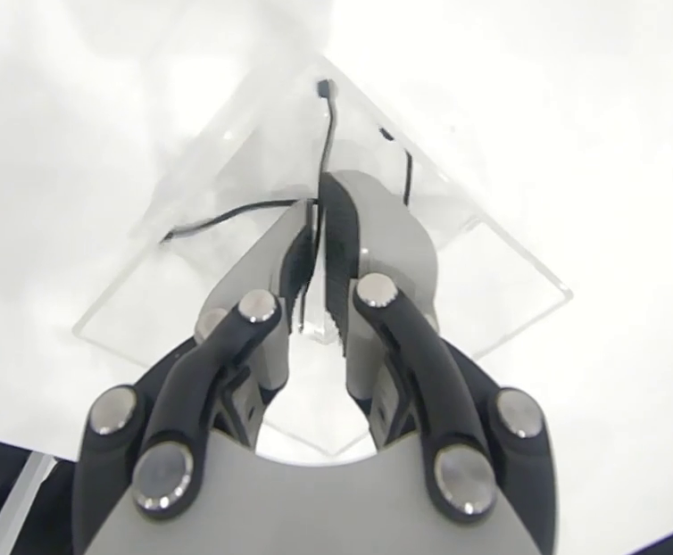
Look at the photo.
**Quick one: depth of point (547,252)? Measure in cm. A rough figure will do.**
About 16 centimetres from the camera.

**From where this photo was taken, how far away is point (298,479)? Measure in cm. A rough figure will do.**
7 centimetres.

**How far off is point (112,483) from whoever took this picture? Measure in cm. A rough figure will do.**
About 7 centimetres.

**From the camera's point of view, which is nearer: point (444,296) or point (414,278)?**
Closer: point (414,278)

